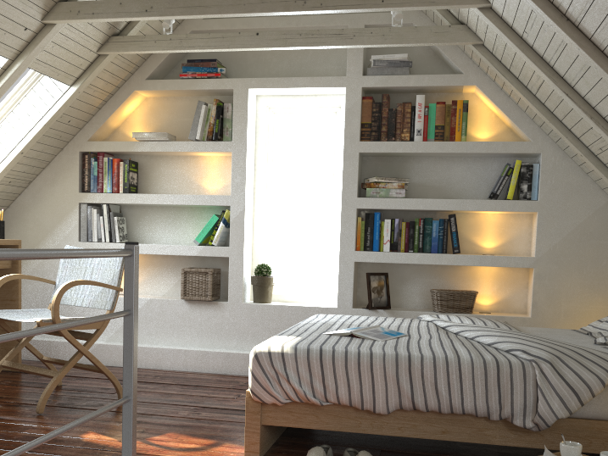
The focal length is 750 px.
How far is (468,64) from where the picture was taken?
4474 millimetres

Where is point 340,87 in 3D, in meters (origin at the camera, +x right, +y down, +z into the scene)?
(0.21, -0.83, 4.61)

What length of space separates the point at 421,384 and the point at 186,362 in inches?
92.8

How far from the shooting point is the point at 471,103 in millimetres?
4664

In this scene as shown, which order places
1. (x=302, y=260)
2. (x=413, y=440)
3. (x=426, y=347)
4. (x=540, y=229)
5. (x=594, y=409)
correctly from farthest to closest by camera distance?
1. (x=302, y=260)
2. (x=540, y=229)
3. (x=413, y=440)
4. (x=426, y=347)
5. (x=594, y=409)

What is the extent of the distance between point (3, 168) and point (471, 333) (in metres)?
2.94

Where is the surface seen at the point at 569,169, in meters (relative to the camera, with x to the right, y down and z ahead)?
(1.50, -0.32, 4.36)

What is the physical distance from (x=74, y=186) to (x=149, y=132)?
64 cm

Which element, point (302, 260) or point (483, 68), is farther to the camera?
point (302, 260)

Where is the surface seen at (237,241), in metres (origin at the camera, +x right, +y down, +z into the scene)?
(-0.42, 0.08, 4.69)

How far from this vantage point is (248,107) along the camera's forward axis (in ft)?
15.5

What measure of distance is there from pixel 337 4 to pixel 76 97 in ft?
5.87

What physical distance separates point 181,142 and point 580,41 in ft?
8.75

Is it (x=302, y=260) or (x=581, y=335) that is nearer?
(x=581, y=335)

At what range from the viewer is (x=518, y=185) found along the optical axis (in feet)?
14.9

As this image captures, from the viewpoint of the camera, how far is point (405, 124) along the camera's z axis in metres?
4.56

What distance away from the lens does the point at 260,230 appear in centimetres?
489

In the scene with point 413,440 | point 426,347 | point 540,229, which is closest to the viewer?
point 426,347

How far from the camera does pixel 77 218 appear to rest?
193 inches

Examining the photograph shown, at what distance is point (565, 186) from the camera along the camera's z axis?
14.3 feet

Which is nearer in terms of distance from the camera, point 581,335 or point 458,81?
point 581,335

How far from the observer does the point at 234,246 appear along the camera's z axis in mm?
4693

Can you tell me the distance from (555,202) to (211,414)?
2.31 m
